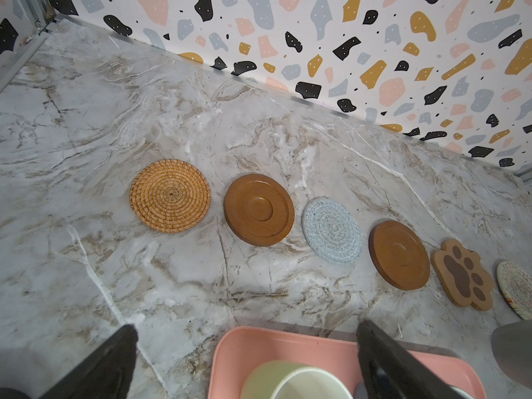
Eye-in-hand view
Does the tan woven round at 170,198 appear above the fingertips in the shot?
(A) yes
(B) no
A
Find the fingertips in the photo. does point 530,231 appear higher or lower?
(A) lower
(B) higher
B
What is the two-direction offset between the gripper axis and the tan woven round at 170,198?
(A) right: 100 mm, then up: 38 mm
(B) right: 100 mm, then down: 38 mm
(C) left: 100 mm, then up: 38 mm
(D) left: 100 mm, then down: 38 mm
D
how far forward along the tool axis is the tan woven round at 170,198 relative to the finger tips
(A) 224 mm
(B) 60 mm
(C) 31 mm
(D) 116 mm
A
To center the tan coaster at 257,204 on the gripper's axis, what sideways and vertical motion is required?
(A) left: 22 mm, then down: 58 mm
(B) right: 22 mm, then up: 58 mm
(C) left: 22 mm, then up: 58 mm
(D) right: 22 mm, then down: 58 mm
D
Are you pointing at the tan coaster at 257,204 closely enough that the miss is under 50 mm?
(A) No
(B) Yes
A
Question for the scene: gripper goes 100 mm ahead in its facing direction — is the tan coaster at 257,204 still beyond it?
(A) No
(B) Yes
B
